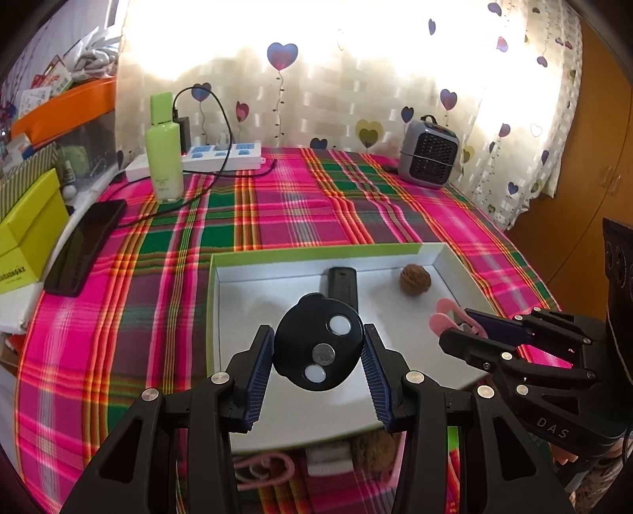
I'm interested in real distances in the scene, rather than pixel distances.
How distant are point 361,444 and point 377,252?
6.57 inches

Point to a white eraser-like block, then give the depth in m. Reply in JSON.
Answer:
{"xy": [330, 459], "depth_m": 0.105}

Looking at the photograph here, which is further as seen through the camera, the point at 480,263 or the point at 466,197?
the point at 466,197

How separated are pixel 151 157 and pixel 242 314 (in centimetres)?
23.3

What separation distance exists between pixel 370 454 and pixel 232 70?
0.603 m

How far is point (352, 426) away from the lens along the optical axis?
0.139 m

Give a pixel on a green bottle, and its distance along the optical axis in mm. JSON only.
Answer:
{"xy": [164, 148], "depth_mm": 231}

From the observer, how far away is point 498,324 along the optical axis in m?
0.130

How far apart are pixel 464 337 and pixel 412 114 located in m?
0.579

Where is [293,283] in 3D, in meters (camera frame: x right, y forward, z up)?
(-0.020, 0.218, -0.013)

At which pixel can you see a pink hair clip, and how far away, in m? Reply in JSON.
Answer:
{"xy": [445, 312], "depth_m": 0.151}

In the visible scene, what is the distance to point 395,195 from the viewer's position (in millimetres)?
385

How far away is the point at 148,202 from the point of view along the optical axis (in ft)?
0.920

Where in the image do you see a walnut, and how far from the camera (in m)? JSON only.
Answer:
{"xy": [414, 279], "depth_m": 0.219}

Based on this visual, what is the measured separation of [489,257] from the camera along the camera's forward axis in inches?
12.20

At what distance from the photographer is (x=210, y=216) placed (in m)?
0.271

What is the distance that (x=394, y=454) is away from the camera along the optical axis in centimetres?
11.1

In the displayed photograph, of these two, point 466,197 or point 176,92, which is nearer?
point 176,92

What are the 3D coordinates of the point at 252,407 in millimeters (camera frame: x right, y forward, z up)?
(-22, 72, -47)

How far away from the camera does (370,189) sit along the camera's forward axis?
1.268 ft

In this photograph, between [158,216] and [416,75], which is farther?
[416,75]
